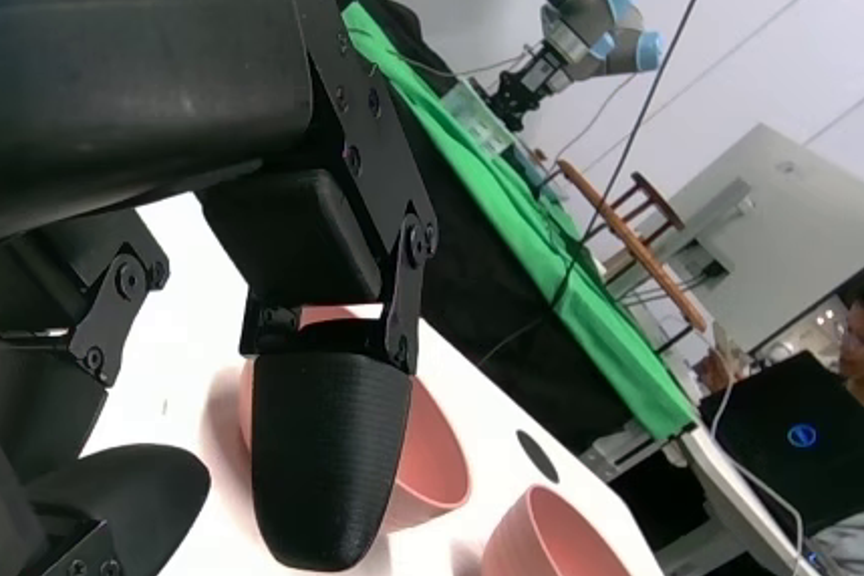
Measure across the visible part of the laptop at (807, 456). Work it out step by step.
Real size ≈ 23.3 cm
Edges: (776, 488), (859, 405)
Apparent size = √((859 - 776)² + (488 - 405)²) = 117 px
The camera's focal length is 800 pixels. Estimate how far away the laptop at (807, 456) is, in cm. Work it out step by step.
Depth = focal length · real size / apparent size = 800 · 23.3 / 117 = 159.3 cm
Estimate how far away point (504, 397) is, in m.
0.783
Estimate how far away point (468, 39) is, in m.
2.020
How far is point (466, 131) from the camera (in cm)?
110.7
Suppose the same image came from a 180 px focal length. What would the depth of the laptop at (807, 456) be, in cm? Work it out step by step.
Depth = focal length · real size / apparent size = 180 · 23.3 / 117 = 35.8 cm
